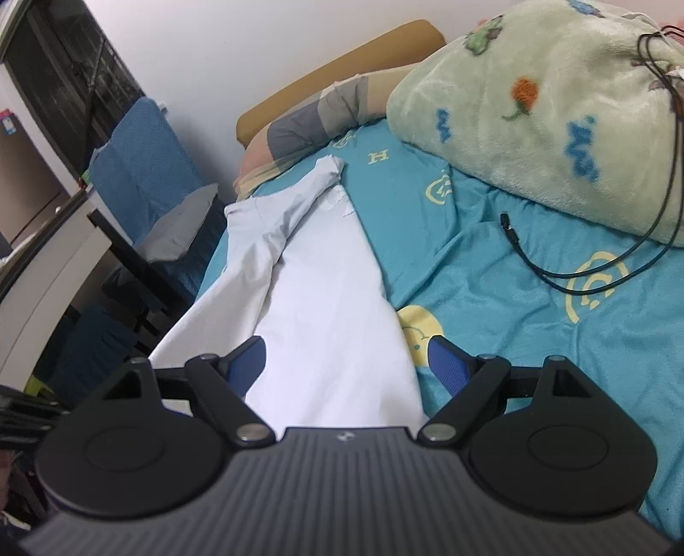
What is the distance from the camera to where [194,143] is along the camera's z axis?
1211 mm

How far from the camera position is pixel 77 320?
0.886m

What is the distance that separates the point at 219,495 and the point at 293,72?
4.135 ft

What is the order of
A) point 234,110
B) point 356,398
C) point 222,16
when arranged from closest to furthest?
point 356,398
point 222,16
point 234,110

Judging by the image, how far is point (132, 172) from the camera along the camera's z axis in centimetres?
111.4

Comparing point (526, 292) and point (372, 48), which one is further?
point (372, 48)

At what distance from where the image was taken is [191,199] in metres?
1.060

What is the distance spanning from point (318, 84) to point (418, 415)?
1.048m

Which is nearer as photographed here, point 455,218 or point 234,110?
point 455,218

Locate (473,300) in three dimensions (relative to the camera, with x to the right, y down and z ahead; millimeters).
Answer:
(113, 32, 271)

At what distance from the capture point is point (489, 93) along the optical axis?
1.038 ft

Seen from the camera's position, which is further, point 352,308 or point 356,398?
point 352,308

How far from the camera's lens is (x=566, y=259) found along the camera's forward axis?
259 millimetres

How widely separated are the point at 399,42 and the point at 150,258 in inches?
42.20

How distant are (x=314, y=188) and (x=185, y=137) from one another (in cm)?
102.9

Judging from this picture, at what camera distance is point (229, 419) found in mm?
56

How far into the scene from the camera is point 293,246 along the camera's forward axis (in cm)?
46.9

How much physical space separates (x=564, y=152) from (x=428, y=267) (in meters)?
0.181

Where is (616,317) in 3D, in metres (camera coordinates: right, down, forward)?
(0.220, 0.043, 0.188)

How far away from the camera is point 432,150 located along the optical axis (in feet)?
1.521

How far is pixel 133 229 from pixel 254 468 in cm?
173.2

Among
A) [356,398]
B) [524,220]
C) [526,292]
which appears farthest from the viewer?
[524,220]

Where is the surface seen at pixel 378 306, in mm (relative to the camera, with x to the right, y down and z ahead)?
(28, 37, 285)
